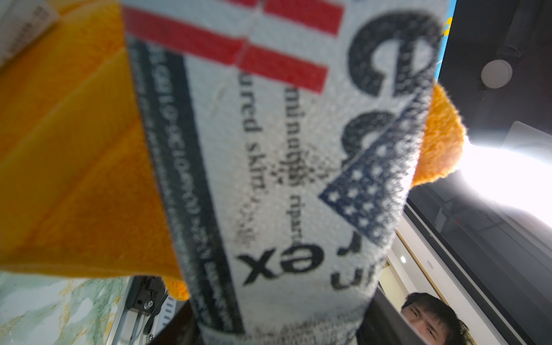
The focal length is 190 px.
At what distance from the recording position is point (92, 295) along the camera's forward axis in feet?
0.98

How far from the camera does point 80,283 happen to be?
29.0 cm

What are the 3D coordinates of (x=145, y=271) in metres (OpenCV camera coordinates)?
(-0.048, 0.035, 0.067)

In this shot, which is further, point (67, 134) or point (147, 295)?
point (147, 295)

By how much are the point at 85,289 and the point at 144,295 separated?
0.10m

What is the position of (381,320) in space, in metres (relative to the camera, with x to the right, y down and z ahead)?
(0.032, 0.049, 0.065)

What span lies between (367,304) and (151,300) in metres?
0.47

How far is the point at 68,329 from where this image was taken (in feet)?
0.86

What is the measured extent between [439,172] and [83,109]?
12.2 cm

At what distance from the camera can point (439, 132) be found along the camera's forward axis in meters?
0.07

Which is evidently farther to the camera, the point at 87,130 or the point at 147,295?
the point at 147,295

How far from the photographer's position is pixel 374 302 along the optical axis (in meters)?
0.07

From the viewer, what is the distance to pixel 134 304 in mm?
347

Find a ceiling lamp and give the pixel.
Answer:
[496,74]

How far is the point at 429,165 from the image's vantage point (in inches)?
2.90

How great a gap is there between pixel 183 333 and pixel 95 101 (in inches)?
2.84

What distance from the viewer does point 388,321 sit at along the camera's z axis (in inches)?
2.48
